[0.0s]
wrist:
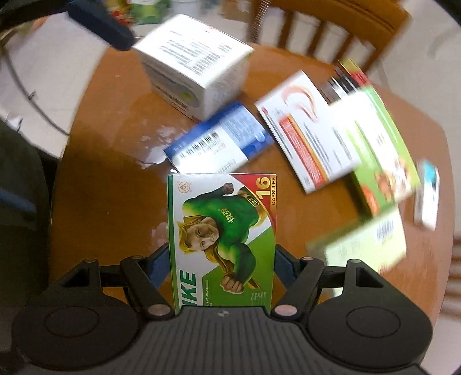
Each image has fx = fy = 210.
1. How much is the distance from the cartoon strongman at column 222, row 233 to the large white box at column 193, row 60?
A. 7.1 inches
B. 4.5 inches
A
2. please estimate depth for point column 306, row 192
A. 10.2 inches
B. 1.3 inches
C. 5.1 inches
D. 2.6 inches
A
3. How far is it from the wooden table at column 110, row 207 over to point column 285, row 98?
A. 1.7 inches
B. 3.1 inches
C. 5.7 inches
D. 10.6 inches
D
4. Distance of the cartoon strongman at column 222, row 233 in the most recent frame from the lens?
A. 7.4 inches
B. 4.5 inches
B
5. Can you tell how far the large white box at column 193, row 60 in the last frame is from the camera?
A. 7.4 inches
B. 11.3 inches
A
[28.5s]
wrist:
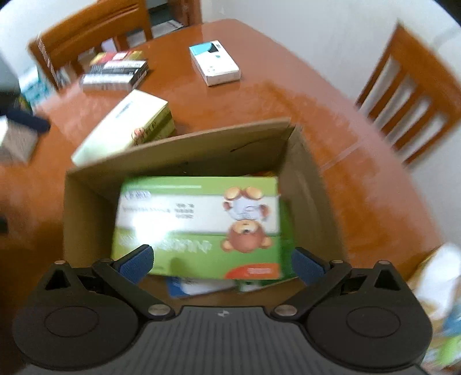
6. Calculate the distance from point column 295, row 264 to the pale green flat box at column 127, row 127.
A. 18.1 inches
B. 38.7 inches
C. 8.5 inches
C
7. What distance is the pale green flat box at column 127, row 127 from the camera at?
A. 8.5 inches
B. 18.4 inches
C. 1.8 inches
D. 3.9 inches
A
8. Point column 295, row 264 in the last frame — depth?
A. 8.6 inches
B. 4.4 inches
B
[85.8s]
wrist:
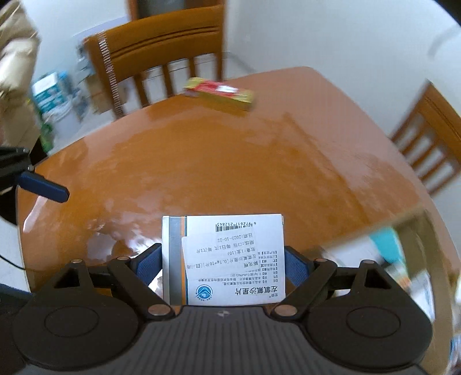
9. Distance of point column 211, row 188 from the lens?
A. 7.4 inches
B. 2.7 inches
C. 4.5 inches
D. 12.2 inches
D
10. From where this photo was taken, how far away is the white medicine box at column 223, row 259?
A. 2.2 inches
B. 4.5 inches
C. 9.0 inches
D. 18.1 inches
B
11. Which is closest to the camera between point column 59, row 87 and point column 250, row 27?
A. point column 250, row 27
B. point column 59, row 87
B
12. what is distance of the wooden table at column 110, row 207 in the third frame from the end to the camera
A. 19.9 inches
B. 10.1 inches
B
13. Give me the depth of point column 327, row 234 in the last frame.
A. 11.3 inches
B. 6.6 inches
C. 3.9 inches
A
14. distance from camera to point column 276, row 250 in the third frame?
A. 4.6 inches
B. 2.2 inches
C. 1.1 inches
A
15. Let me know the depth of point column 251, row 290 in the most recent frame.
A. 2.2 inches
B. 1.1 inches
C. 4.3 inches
C
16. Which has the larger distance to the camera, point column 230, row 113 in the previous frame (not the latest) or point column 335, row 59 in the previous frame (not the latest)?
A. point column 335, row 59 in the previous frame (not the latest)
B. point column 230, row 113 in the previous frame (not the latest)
A
